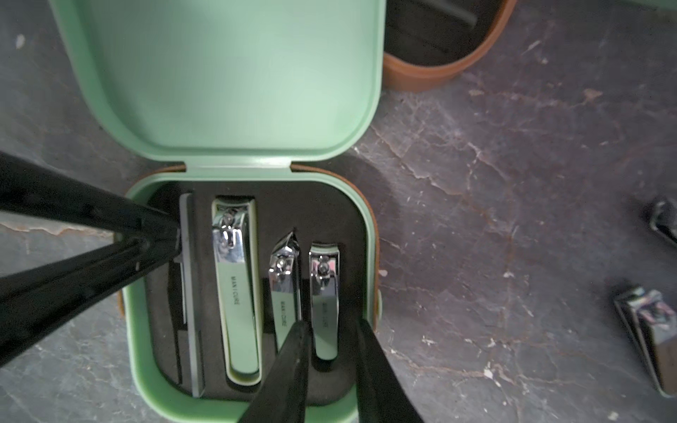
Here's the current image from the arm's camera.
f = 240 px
### What does the smallest clipper measure across? Reply in plain English.
Best guess: 0.5 inches.

### wondering how long the smallest clipper is
Reply in plain English.
My estimate is 2.0 inches.

### what is distance between the smallest clipper at (x=322, y=279) and the mint case at (x=134, y=329)
Reply in plain English.
About 3.6 inches apart.

